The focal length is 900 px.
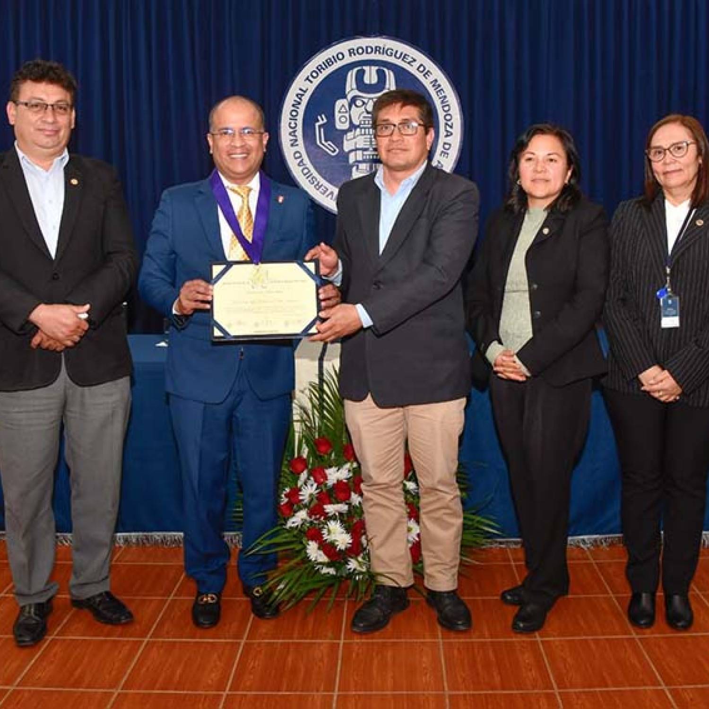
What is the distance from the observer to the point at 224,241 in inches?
109

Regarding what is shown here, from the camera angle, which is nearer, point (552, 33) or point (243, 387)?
point (243, 387)

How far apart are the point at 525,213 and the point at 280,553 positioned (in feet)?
5.17

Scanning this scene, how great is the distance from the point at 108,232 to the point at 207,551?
1.07 metres

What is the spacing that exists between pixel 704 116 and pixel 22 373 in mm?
3501

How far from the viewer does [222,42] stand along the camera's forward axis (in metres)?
4.50

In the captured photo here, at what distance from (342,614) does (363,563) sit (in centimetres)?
19

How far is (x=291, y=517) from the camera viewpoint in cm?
321

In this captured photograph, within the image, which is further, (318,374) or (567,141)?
(318,374)

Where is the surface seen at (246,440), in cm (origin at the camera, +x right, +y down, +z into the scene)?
(-34, 27, 288)

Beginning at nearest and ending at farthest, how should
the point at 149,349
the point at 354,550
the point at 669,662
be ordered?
the point at 669,662, the point at 354,550, the point at 149,349

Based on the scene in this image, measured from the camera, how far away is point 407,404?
2.74m

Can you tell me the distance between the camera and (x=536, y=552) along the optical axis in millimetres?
2912

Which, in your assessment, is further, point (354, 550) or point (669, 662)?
point (354, 550)

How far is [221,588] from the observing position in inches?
119

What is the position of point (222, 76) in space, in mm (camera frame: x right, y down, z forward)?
(-658, -1387, 4520)

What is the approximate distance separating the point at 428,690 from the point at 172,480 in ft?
4.87

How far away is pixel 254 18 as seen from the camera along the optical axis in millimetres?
4461

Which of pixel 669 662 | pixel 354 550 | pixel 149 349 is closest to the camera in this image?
pixel 669 662

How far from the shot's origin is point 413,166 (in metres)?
2.70

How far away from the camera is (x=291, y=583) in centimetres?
307

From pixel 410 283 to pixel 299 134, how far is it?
7.09 feet

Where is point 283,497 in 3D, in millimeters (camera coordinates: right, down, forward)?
(-256, 516, 3275)
